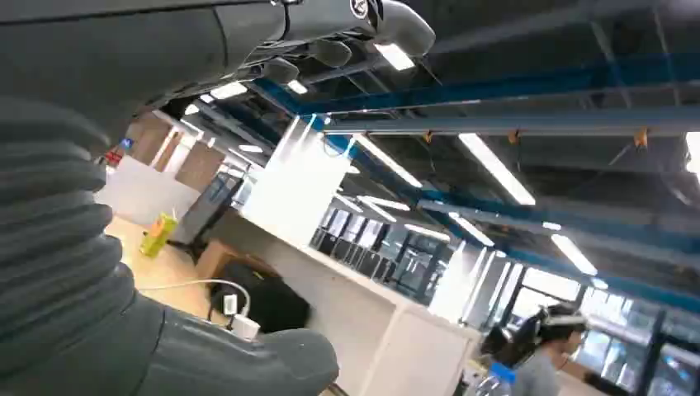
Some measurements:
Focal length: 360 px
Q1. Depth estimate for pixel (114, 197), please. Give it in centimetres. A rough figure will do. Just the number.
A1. 137

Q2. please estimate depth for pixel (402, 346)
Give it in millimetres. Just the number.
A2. 540

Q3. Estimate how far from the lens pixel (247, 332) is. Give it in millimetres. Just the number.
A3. 597

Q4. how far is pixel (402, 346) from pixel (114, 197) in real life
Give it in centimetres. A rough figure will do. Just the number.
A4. 133

